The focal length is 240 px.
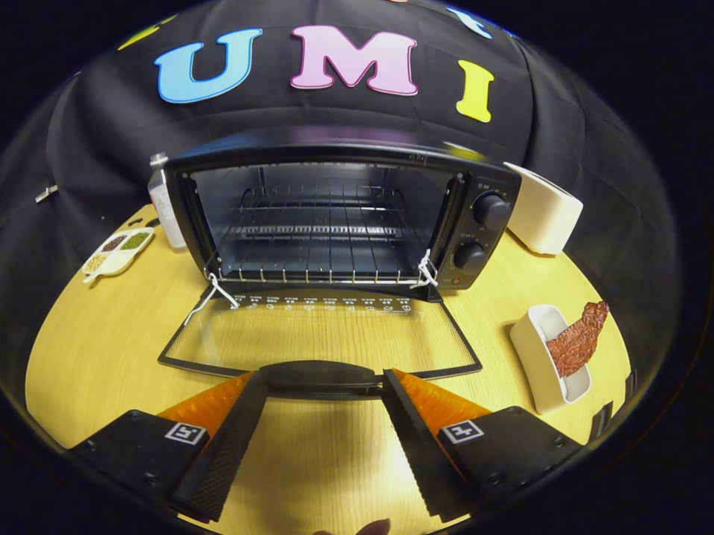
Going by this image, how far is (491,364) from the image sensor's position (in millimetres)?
209

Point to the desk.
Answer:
[85, 349]

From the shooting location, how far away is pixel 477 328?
0.814 feet

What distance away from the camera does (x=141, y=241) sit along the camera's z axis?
321 mm

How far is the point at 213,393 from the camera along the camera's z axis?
3.71 inches

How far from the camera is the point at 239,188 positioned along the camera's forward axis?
29.5cm

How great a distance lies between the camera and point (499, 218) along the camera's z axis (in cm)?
19.9

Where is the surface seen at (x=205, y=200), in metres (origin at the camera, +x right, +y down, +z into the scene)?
(-0.145, -0.078, 0.197)

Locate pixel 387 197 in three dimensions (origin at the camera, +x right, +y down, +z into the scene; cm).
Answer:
(5.6, -13.8, 40.3)

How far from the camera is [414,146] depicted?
179 millimetres

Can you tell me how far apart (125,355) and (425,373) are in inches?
13.51

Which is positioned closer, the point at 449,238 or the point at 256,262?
the point at 449,238

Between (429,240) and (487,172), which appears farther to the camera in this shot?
(429,240)

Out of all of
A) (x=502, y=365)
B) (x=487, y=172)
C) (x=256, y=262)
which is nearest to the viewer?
(x=487, y=172)

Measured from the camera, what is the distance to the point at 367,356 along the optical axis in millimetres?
214

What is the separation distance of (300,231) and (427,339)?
8.96 inches

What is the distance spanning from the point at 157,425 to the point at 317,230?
1.032ft

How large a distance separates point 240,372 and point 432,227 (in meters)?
0.25

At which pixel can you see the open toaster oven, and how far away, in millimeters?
(331, 215), 365 millimeters
